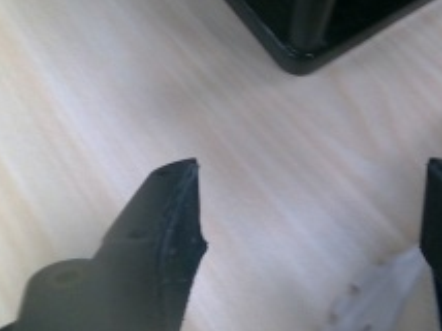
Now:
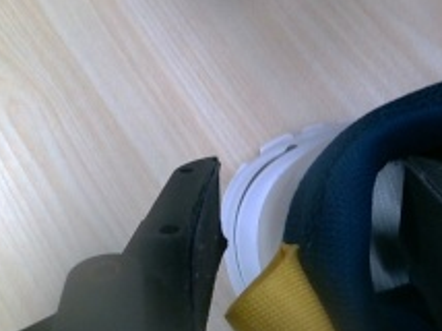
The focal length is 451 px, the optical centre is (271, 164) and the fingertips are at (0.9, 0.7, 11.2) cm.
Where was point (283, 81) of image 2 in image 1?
[222, 188]
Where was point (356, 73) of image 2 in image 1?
[293, 182]
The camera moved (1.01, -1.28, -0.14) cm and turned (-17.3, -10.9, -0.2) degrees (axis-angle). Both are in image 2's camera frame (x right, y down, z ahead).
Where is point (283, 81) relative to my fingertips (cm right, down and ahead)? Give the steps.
In image 1: (222, 188)
Lens distortion: small
Corrected for the turn = (222, 188) rotated by (17.3, 10.9, 0.2) degrees = (309, 49)
Parallax in y = 49 − 81 = -32 px
Pixels from centre = 49 − 164 = -115 px
Depth = (focal length × move down − pixels from centre × move ahead) ÷ parallax = (451 × (-1.28) − (-115) × (-0.14)) ÷ (-32) = (-577.28 − 16.1) ÷ (-32) = -593.38 ÷ (-32) = 18.5 cm
Right of the camera = (x − centre x) × depth ÷ focal length = (283 − 271) × 18.5 ÷ 451 = 0.5 cm
Down from the camera = (y − centre y) × depth ÷ focal length = (81 − 164) × 18.5 ÷ 451 = -3.4 cm
From the fingertips = (right, down, depth) − fingertips = (0.5, -3.4, 18.5) − (0.9, 0.7, 11.2) = (-0.4, -4.1, 7.3) cm
Would closing now pinch that exact spot? no
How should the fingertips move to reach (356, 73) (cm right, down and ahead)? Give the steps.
In image 1: (293, 182)
Lens distortion: small
Corrected for the turn = (293, 182) rotated by (17.3, 10.9, 0.2) degrees = (384, 41)
Parallax in y = 41 − 73 = -32 px
Pixels from centre = 41 − 164 = -123 px
Depth = (focal length × move down − pixels from centre × move ahead) ÷ parallax = (451 × (-1.28) − (-123) × (-0.14)) ÷ (-32) = (-577.28 − 17.22) ÷ (-32) = -594.5 ÷ (-32) = 18.6 cm
Right of the camera = (x − centre x) × depth ÷ focal length = (356 − 271) × 18.6 ÷ 451 = 3.5 cm
Down from the camera = (y − centre y) × depth ÷ focal length = (73 − 164) × 18.6 ÷ 451 = -3.8 cm
From the fingertips = (right, down, depth) − fingertips = (3.5, -3.8, 18.6) − (0.9, 0.7, 11.2) = (2.6, -4.5, 7.4) cm
Would closing now pinch that exact spot? no
